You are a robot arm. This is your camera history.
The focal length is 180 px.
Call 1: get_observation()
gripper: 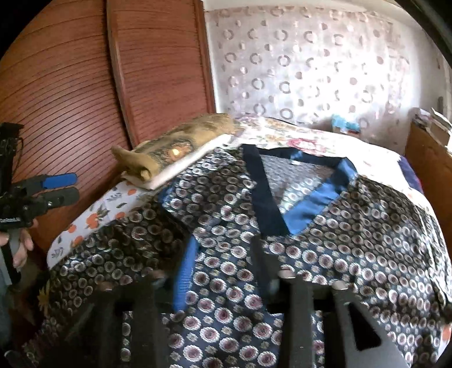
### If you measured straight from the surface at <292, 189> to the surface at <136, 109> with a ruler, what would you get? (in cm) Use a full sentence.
The segment joining the surface at <292, 189> and the surface at <136, 109> has a length of 81.1 cm.

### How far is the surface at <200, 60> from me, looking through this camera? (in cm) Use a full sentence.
The range from the camera to the surface at <200, 60> is 105.6 cm.

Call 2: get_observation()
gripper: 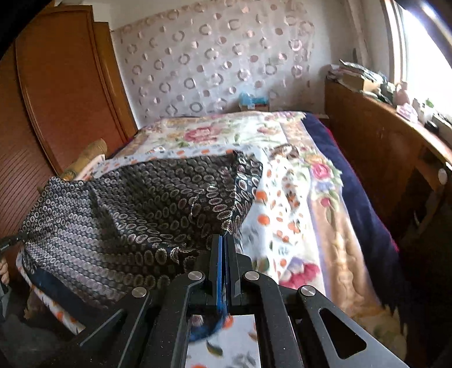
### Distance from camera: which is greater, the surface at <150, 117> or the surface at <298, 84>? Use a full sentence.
As for the surface at <150, 117> and the surface at <298, 84>, the farther away is the surface at <150, 117>.

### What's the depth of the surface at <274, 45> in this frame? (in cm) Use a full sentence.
The photo places the surface at <274, 45> at a depth of 145.6 cm.

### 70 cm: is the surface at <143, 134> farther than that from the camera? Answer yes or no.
yes

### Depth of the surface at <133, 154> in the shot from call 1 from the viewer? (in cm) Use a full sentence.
Relative to the camera, the surface at <133, 154> in the shot from call 1 sits at a depth of 30.5 cm.

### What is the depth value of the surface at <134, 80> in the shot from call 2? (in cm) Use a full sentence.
Measured from the camera, the surface at <134, 80> in the shot from call 2 is 181.3 cm away.

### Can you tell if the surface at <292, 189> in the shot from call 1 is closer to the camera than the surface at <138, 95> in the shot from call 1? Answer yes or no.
yes

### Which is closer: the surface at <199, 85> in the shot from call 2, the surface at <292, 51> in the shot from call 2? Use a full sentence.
Of the surface at <199, 85> in the shot from call 2 and the surface at <292, 51> in the shot from call 2, the one in front from the camera's view is the surface at <292, 51> in the shot from call 2.

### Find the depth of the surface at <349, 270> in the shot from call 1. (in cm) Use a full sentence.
The surface at <349, 270> in the shot from call 1 has a depth from the camera of 15.0 cm.

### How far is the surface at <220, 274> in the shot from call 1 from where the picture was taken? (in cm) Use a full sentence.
Relative to the camera, the surface at <220, 274> in the shot from call 1 sits at a depth of 17.2 cm.

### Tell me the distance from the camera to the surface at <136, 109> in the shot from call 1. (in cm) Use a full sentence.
From where the picture was taken, the surface at <136, 109> in the shot from call 1 is about 75.1 cm away.

